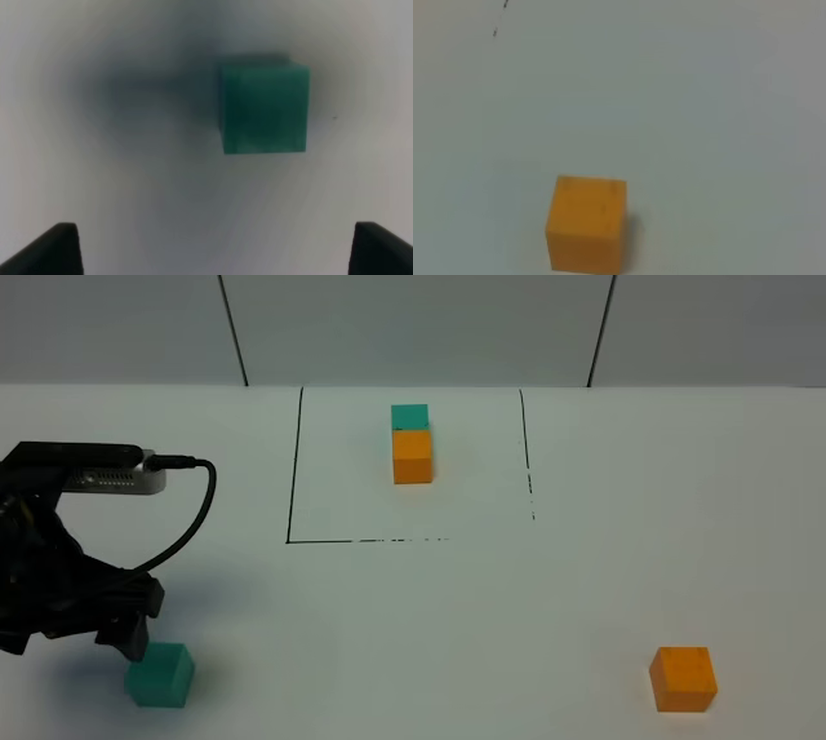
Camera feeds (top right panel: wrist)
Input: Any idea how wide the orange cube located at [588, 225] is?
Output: ~0.042 meters
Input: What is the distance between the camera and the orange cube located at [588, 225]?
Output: ~0.389 meters
